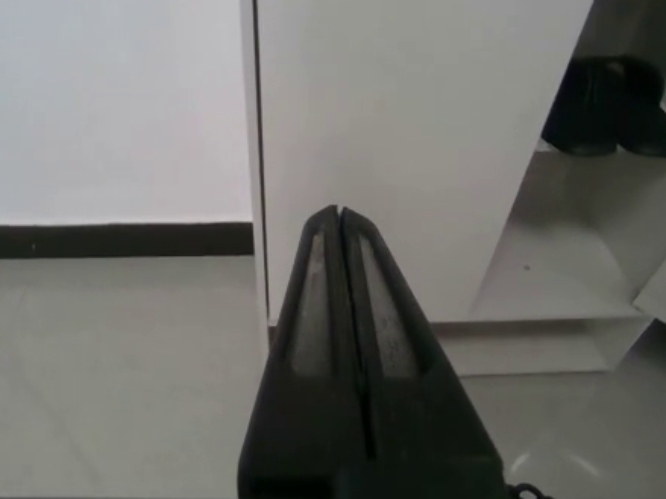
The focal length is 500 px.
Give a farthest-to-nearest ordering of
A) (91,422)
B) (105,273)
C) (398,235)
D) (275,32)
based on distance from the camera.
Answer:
(105,273), (91,422), (398,235), (275,32)

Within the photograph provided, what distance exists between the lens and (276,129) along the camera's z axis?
0.373 meters

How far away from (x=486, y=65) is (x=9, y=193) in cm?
63.6

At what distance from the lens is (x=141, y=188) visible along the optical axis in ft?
2.217

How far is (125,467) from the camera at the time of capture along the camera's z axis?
549 mm

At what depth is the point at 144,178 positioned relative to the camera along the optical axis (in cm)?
66.6

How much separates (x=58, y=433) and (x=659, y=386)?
2.579ft

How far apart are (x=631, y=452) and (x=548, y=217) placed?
312mm

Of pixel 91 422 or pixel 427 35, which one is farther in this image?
pixel 91 422

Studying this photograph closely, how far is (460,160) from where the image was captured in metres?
0.412

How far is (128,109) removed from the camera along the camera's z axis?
1.971 ft

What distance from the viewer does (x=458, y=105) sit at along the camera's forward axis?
37.8 centimetres

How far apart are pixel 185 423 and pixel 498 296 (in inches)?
16.05

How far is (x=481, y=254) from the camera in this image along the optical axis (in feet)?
1.612

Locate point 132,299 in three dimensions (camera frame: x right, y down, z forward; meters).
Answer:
(-0.291, 0.072, 0.697)

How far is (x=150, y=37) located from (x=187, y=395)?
1.422 feet

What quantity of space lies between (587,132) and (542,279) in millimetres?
205

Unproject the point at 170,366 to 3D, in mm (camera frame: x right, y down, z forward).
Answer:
(-214, 154, 638)

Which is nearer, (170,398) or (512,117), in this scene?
(512,117)

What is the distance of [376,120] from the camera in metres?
0.379

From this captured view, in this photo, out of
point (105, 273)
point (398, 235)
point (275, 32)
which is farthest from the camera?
point (105, 273)

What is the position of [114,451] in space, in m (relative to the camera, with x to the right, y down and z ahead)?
(-0.255, 0.236, 0.559)

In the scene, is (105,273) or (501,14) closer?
(501,14)
